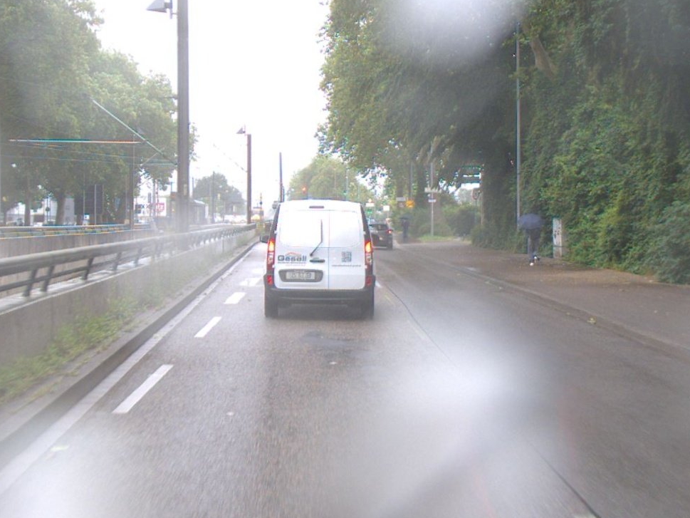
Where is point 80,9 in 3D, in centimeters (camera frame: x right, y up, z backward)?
(-1754, 1574, -7543)

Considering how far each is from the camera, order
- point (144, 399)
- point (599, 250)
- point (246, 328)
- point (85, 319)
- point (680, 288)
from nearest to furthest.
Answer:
point (144, 399)
point (85, 319)
point (246, 328)
point (680, 288)
point (599, 250)

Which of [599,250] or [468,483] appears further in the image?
[599,250]

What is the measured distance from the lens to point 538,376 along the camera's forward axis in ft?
38.6

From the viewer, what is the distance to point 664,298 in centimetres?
2110

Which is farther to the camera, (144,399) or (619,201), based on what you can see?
(619,201)

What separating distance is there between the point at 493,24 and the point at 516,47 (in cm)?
175

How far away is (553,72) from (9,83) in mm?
44047

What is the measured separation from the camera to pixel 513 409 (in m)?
9.54

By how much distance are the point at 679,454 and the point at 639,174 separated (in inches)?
1006

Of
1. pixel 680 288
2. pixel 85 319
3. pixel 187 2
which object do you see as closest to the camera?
pixel 85 319

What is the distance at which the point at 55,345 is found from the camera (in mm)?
10772

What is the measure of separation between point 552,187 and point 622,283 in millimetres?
15037

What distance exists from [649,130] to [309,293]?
17.3 meters

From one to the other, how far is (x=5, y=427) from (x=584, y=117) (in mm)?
35986

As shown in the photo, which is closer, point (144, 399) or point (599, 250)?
point (144, 399)

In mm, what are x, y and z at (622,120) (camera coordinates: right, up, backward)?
(9331, 4444, -38729)

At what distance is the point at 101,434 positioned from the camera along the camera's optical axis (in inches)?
325

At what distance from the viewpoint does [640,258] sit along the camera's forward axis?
1258 inches

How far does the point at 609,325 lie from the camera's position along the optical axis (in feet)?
58.8

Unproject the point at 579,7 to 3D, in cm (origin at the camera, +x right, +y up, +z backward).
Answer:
(597, 608, -2913)

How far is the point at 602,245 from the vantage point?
3559cm

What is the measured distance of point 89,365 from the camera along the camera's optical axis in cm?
1067
